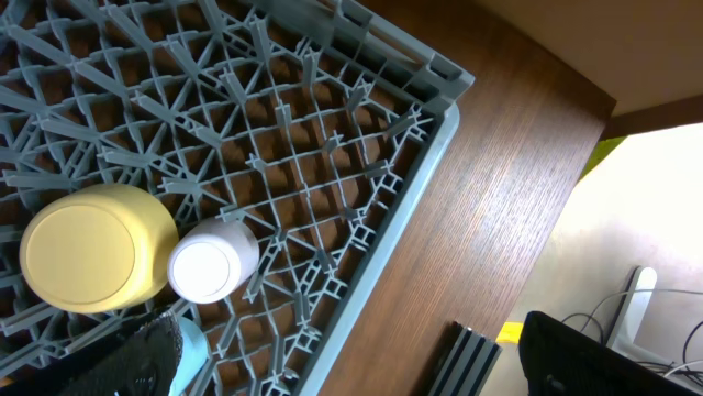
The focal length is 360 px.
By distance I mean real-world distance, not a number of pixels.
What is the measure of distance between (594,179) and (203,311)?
1.48 meters

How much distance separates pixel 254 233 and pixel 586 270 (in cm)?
143.3

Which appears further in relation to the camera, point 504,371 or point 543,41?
point 504,371

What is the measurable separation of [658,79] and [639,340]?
148.6 centimetres

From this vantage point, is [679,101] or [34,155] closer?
[34,155]

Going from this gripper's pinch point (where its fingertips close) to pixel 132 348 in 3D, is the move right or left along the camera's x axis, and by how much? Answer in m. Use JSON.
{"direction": "left", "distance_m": 0.046}

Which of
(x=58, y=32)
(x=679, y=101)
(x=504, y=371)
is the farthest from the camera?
(x=504, y=371)

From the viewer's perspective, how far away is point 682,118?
0.40 m

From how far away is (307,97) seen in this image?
1.288 ft

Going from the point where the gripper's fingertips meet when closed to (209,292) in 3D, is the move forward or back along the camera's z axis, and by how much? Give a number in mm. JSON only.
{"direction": "forward", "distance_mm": 193}

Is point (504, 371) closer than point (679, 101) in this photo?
No

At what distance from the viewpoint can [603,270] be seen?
1.38 m

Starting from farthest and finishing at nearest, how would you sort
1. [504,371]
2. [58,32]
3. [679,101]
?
[504,371], [679,101], [58,32]

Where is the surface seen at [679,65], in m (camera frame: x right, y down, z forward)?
(0.344, -0.137, 0.368)

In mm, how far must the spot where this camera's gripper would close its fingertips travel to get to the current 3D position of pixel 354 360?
358

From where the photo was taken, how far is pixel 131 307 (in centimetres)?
36.4

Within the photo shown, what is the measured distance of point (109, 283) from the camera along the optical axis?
0.948ft

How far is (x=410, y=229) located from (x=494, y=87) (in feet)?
0.67

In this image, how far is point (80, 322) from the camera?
0.36m

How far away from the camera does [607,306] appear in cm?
138.7

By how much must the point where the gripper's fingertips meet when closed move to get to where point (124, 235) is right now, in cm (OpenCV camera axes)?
(-18.3, -0.3, 19.5)

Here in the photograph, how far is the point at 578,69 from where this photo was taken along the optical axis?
44.7cm

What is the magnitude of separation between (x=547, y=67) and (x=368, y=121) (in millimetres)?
243

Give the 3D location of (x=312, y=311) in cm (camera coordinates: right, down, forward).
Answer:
(-3.9, 12.5, 39.0)

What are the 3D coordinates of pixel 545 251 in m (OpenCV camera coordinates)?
(0.740, 0.203, 1.332)

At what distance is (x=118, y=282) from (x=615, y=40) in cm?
54.0

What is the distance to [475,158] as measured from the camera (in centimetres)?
43.4
